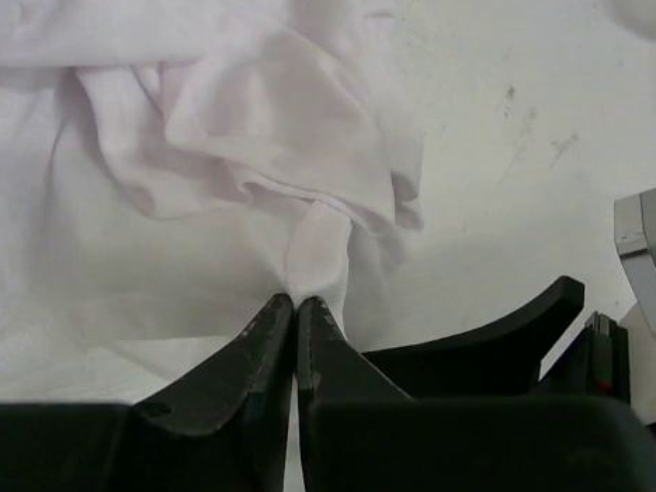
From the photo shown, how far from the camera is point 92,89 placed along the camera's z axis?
162 millimetres

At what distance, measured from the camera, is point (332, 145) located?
0.585 feet

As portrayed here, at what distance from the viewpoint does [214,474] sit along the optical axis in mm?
50

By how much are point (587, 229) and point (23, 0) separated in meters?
0.46

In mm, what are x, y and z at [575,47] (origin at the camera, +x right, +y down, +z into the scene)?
(209, -168, 466)

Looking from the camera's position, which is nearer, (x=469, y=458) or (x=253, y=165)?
(x=469, y=458)

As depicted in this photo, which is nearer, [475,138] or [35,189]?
[35,189]

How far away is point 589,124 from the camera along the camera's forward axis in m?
0.48

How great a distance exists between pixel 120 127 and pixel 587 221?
1.401 feet

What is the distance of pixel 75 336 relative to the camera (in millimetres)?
175

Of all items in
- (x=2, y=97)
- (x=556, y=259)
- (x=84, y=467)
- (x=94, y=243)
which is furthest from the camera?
(x=556, y=259)

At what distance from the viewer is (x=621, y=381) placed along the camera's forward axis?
0.20 metres

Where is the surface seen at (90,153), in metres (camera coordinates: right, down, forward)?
(-0.075, -0.029, 0.170)

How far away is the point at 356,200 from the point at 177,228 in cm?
5.9

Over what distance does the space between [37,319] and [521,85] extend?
0.37 m

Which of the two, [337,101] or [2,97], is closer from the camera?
[2,97]

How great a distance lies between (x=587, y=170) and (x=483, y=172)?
156 mm

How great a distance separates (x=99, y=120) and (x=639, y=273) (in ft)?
0.58

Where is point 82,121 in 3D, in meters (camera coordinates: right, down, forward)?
(-0.077, -0.039, 0.168)

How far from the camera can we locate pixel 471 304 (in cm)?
37.0

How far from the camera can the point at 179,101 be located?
173 mm

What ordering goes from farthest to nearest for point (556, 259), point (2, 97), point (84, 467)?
point (556, 259), point (2, 97), point (84, 467)

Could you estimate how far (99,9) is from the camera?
0.15 m
